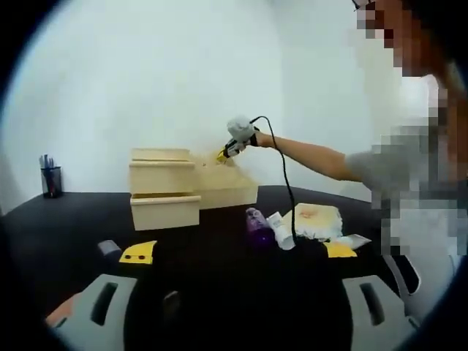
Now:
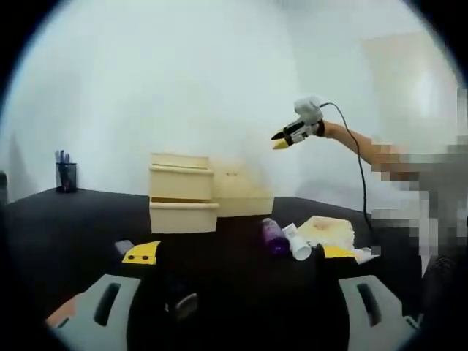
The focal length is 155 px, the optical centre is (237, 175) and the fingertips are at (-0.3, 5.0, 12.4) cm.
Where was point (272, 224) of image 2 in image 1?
[256, 213]
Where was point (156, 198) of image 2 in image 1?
[137, 194]
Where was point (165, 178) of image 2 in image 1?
[146, 174]
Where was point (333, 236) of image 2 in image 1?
[320, 224]
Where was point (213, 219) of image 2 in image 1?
[196, 212]
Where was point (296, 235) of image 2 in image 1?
[281, 224]
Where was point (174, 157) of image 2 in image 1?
[154, 151]
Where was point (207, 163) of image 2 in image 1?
[187, 155]
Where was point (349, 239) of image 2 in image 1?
[337, 226]
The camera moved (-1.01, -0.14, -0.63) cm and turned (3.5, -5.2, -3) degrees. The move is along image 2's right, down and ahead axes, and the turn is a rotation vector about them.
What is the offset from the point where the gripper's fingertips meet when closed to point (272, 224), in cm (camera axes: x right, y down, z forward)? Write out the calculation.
In image 1: (256, 213)
Lens distortion: small
Without the rotation = (256, 213) rotated by (-3.5, 5.2, 3) degrees = (269, 225)
Parallax in x = 269 - 272 = -3 px, too small to triangulate
Depth ~ 27.6 cm
Right of the camera ~ 6.6 cm
Down from the camera ~ 9.1 cm
Offset = (right, down, depth) - fingertips = (6.6, 9.1, 27.6) - (-0.3, 5.0, 12.4) = (6.9, 4.1, 15.2) cm
Between the fingers? no
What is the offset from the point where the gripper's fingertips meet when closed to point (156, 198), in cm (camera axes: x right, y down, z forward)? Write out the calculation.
In image 1: (137, 194)
Lens distortion: too large to triangulate
Depth ~ 25.5 cm
Right of the camera ~ -14.9 cm
Down from the camera ~ 4.2 cm
Offset = (right, down, depth) - fingertips = (-14.9, 4.2, 25.5) - (-0.3, 5.0, 12.4) = (-14.6, -0.8, 13.1) cm
Between the fingers? no
